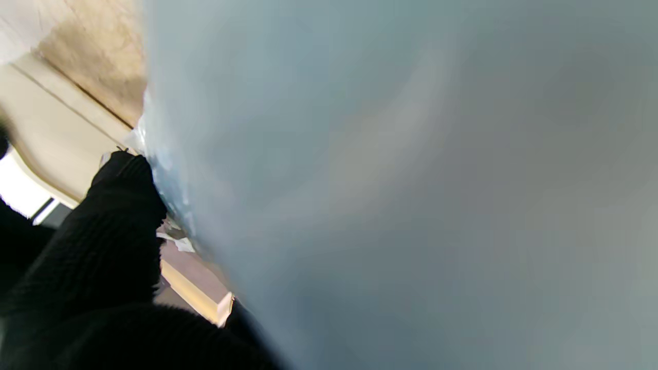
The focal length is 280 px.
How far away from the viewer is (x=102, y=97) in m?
0.352

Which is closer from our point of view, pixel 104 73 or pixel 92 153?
pixel 104 73

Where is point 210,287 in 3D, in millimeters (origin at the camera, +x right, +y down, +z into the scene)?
(-206, 173, 521)

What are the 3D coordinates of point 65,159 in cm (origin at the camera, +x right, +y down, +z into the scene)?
(-33.0, -4.5, 35.7)

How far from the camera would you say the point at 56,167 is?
1.155ft

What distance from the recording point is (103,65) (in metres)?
0.262

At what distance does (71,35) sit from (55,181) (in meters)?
0.202

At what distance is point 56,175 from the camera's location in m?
0.352

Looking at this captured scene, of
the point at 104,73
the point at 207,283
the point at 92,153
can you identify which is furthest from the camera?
the point at 207,283

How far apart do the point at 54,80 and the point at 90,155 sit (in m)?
0.100

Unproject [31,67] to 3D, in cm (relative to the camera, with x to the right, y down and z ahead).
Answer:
(-36.0, -15.7, 34.0)

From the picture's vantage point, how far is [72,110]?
36.2cm

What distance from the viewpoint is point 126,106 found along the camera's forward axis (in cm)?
34.0

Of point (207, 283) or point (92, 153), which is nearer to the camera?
point (92, 153)

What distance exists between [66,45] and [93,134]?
0.138 meters

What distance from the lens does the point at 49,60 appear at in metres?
0.340

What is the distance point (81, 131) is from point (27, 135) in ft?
0.173

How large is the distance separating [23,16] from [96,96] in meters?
0.109

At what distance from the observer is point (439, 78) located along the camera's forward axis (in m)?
0.084

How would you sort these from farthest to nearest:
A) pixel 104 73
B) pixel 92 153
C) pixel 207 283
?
1. pixel 207 283
2. pixel 92 153
3. pixel 104 73

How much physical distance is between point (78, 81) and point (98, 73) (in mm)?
104

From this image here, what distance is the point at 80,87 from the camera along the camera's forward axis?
0.365 m
